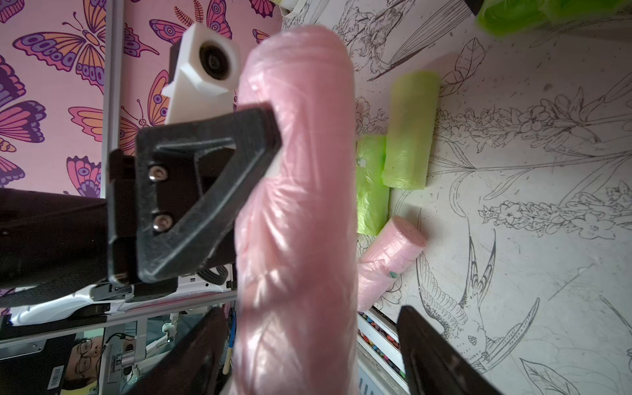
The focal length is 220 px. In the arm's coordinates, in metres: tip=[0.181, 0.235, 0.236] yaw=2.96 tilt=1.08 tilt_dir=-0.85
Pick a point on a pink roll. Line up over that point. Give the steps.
Pink roll: pixel (398, 246)
Spot straight below the gripper: (311, 320)
Offset right in the picture ≈ -0.084 m (measured parallel to the ground, though from here the point appears right of the landing spot)
Offset up in the picture ≈ 0.013 m
Picture right, in the arm's axes = (cos(yaw), sin(yaw)) = (cos(2.96), sin(2.96)) = (-0.984, 0.181)
Picture up, in the arm's axes = (-sin(yaw), cos(yaw)) = (-0.181, -0.984)
Move = offset right × picture right + offset up × picture up = -0.084 × (-0.984, 0.181) + 0.013 × (-0.181, -0.984) = (0.080, -0.028) m
Goal = tip + move = (0.181, 0.235) + (0.080, -0.028) = (0.261, 0.207) m
Distance to move = √(0.080² + (-0.028)²) = 0.085 m
Lined up already (within 0.02 m)? 0.085 ≥ 0.02, so no
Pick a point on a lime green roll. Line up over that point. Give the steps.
Lime green roll: pixel (415, 88)
Spot straight below the gripper: (311, 320)
Offset right in the picture ≈ -0.054 m (measured parallel to the ground, though from here the point appears right of the landing spot)
Offset up in the picture ≈ 0.187 m
Picture right, in the arm's axes = (cos(yaw), sin(yaw)) = (cos(2.96), sin(2.96)) = (-0.984, 0.181)
Picture up, in the arm's axes = (-sin(yaw), cos(yaw)) = (-0.181, -0.984)
Move = offset right × picture right + offset up × picture up = -0.054 × (-0.984, 0.181) + 0.187 × (-0.181, -0.984) = (0.019, -0.194) m
Goal = tip + move = (0.181, 0.235) + (0.019, -0.194) = (0.200, 0.041) m
Distance to move = √(0.019² + (-0.194)²) = 0.195 m
Lined up already (within 0.02 m)? 0.195 ≥ 0.02, so no
